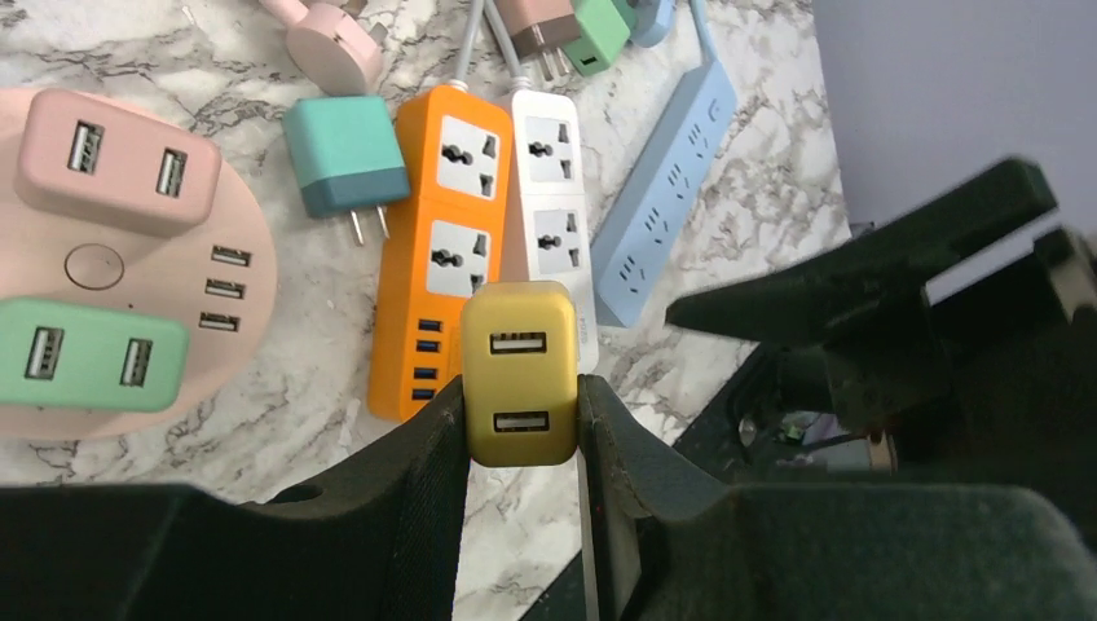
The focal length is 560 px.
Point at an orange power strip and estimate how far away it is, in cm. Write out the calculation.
Pixel: (454, 130)
Edges: (383, 249), (500, 261)
Apparent size = √((500 − 383)² + (261 − 249)²) = 118 px
Actual size ≈ 5.6 cm
Distance from the camera = focal length × actual size ÷ apparent size = 560 × 5.6 ÷ 118 = 26.6 cm
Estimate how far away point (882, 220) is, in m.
0.722
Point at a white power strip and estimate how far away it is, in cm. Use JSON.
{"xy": [546, 236], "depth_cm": 30.6}
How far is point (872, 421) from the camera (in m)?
0.211
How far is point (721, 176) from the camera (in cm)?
48.6
